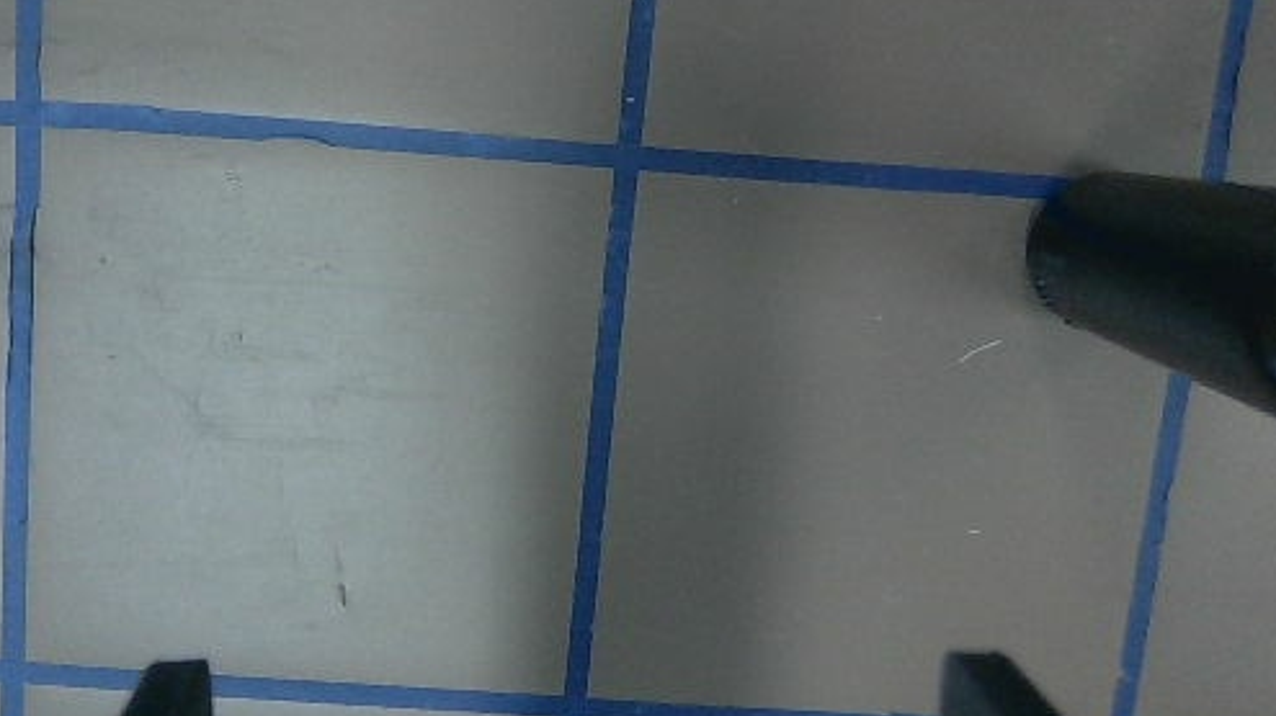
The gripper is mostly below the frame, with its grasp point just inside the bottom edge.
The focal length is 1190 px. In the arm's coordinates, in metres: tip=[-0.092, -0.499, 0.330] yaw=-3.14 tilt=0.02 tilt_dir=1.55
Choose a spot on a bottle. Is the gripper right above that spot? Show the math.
Bottle: at (1166, 292)
Going straight down, the gripper lands at: (507, 292)
Offset right in the picture ≈ 0.211 m
Offset up in the picture ≈ 0.016 m
Picture right, in the arm's axes = (cos(yaw), sin(yaw)) = (cos(-3.14), sin(-3.14)) = (-1.000, -0.002)
Picture up, in the arm's axes = (-sin(yaw), cos(yaw)) = (0.002, -1.000)
Move = offset right × picture right + offset up × picture up = 0.211 × (-1.000, -0.002) + 0.016 × (0.002, -1.000) = (-0.211, -0.016) m
Target = tip + move = (-0.092, -0.499) + (-0.211, -0.016) = (-0.303, -0.515) m
Length of the move = √((-0.211)² + (-0.016)²) = 0.212 m
Lined up (within 0.02 m)? 0.212 ≥ 0.02, so no
